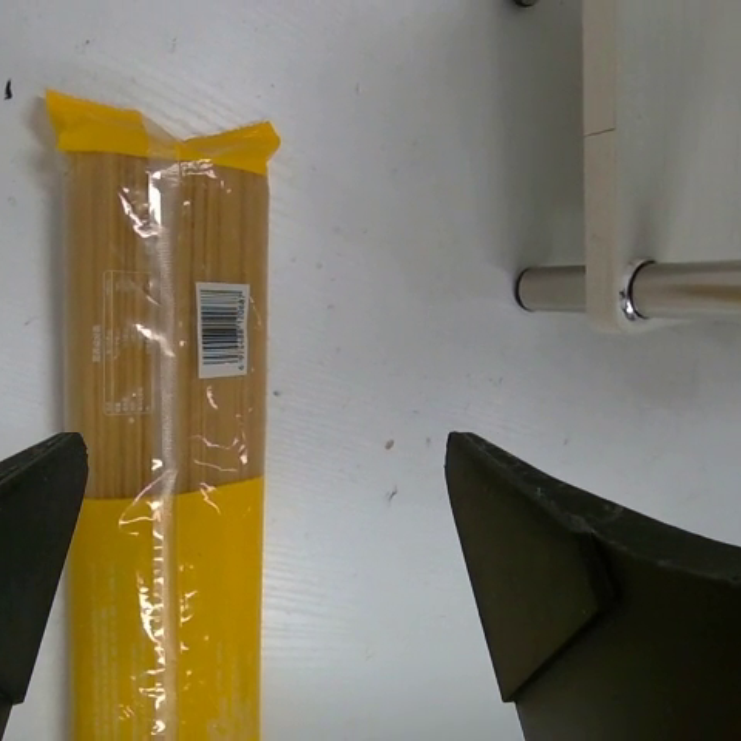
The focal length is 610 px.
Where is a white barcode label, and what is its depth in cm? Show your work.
Location: (224, 301)
Edges: (223, 284), (223, 377)
Span in pixels = 377 - 284 = 93 px
Actual span ~ 3.7 cm
Depth = focal length * actual span / span in pixels = 610 * 3.7 / 93 = 24.3 cm
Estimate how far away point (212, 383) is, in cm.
24.4
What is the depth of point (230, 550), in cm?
25.6
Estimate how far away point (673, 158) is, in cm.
27.3
